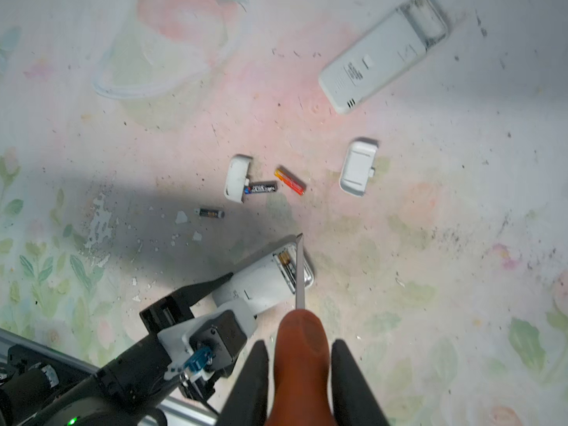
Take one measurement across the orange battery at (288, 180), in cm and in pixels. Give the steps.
Actual span ≈ 4.3 cm
Edge pixels: (275, 171), (304, 192)
Span in the image = √((304 - 275)² + (192 - 171)²) = 36 px
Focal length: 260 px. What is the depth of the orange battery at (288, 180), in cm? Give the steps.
Distance = focal length · actual span / span in the image = 260 · 4.3 / 36 = 31.1 cm
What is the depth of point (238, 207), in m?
0.350
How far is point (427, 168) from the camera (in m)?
0.287
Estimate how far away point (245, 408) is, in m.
0.065
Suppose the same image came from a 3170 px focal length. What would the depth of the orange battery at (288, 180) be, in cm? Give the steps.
Distance = focal length · actual span / span in the image = 3170 · 4.3 / 36 = 378.6 cm
